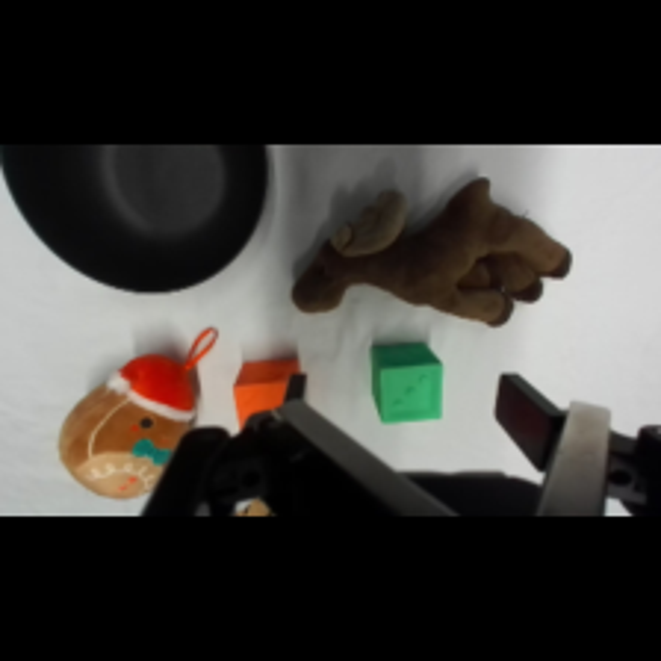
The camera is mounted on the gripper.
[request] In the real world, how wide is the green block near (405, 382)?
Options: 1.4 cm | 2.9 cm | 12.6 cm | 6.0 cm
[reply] 6.0 cm
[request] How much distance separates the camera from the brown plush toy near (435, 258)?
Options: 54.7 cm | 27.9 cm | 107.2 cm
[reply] 27.9 cm
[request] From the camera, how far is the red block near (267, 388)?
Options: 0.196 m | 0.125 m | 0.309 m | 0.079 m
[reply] 0.309 m
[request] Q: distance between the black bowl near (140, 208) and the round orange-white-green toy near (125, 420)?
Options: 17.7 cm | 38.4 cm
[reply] 17.7 cm
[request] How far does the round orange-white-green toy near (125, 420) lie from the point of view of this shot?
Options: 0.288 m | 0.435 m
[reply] 0.288 m
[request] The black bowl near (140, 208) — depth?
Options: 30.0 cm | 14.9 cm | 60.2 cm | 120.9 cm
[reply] 30.0 cm
